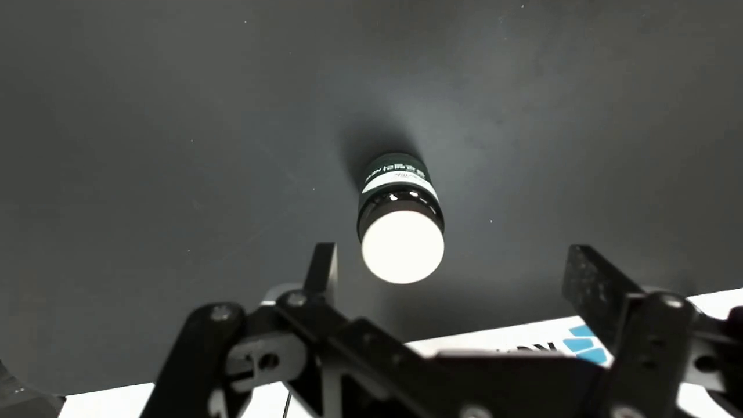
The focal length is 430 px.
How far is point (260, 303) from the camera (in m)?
0.439
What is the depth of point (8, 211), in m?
0.393
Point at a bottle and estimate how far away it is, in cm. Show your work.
Position in the image: (401, 216)
Opposite edges: (357, 218), (443, 218)
Apparent span = 443 - 357 = 86 px
Physical span ≈ 5.9 cm
Depth = focal length * physical span / apparent span = 430 * 5.9 / 86 = 29.5 cm
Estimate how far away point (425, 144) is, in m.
0.367
